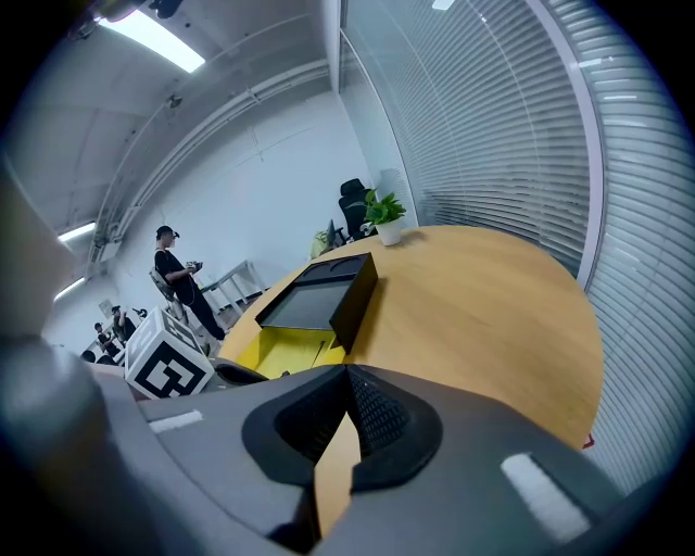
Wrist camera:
Operator: Which has more distance from the camera: pixel (358, 189) or pixel (500, 250)?
Robot: Looking at pixel (500, 250) and pixel (358, 189), the one further back is pixel (358, 189).
Operator: Pixel (237, 303) vs pixel (215, 280): is the first one nearer the camera? Yes or no?
Robot: No
Operator: Along the viewing direction, how far away is pixel (204, 256)?
Robot: Judging by eye, pixel (204, 256) is 2.50 metres from the camera.
Operator: For pixel (346, 141) and pixel (487, 308), whose distance to the camera is larger?
Robot: Given pixel (346, 141) and pixel (487, 308), the farther one from the lens is pixel (346, 141).
Operator: Distance between pixel (346, 141) and pixel (358, 189) please
Robot: Measured in 3D, the distance from pixel (346, 141) to pixel (358, 189) is 0.74 metres.
